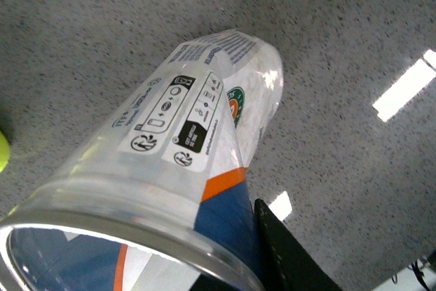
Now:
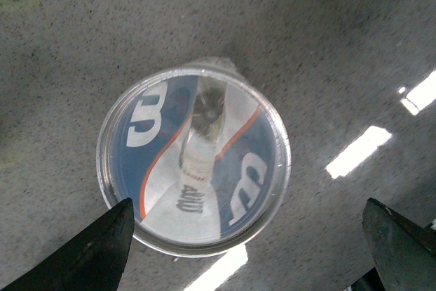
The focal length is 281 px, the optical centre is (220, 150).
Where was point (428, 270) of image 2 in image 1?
on the gripper
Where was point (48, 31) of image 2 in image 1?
out of view
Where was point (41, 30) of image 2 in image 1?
out of view
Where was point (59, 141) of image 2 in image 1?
[75, 122]
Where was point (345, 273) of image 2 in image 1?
[424, 238]
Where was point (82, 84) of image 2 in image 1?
[85, 51]
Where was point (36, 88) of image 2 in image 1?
[36, 64]
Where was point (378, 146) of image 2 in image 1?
out of view
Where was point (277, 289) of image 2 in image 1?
[340, 260]
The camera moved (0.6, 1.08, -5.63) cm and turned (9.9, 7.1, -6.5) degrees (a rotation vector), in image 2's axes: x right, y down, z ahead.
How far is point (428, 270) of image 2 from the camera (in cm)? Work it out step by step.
Same point in image 1: it moves with the camera, so can't triangulate
Estimated depth ≈ 7.2 cm
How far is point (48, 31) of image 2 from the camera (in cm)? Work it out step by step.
Same point in image 1: out of view, so can't triangulate
Estimated depth ≈ 29.2 cm
